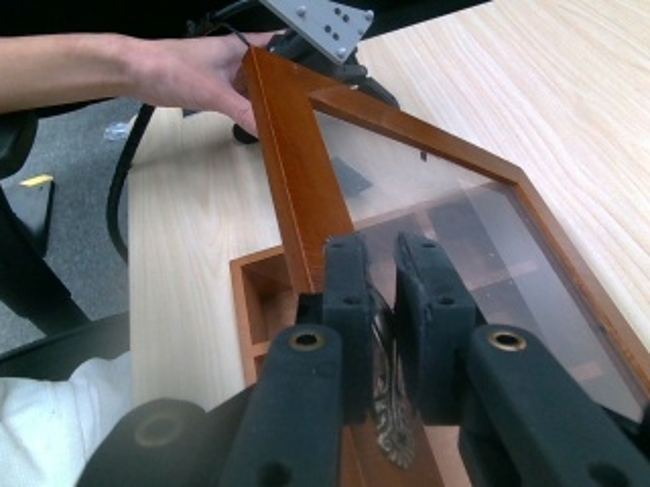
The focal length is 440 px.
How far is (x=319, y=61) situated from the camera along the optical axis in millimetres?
340

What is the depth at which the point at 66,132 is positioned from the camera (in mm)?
1617

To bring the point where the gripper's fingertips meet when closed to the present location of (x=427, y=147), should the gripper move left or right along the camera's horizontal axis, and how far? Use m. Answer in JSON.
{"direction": "right", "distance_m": 0.049}

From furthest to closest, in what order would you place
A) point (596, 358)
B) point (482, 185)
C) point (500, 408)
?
1. point (482, 185)
2. point (596, 358)
3. point (500, 408)

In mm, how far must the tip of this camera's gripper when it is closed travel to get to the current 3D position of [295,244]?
39

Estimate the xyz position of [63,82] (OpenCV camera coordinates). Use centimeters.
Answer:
(-19.5, -12.1, 33.6)

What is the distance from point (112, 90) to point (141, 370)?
213mm

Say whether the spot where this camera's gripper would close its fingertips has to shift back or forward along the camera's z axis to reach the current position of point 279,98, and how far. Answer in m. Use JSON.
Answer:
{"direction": "forward", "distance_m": 0.088}

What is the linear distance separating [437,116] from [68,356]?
472mm

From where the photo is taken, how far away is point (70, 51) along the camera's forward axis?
328 mm

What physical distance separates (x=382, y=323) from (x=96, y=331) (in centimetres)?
50.1

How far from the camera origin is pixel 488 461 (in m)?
0.068

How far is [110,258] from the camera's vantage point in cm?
126.3

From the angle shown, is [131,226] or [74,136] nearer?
[131,226]

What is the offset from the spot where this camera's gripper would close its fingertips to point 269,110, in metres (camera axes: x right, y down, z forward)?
(-0.037, -0.063, 0.078)

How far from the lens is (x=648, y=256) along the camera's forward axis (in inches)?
11.79

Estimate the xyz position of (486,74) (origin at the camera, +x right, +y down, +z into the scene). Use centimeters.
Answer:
(16.0, -16.8, 43.1)

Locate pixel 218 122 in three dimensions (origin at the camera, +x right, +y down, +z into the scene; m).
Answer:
(-0.109, -0.125, 0.458)

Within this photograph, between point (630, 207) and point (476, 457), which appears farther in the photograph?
point (630, 207)

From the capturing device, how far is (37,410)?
1.271ft

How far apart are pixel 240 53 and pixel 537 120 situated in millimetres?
261

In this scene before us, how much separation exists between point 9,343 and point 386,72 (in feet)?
3.937

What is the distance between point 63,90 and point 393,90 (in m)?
0.288

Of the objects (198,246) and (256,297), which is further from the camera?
(198,246)

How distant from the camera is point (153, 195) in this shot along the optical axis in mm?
415

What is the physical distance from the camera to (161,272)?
366 millimetres

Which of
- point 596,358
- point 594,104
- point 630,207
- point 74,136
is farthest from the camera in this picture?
point 74,136
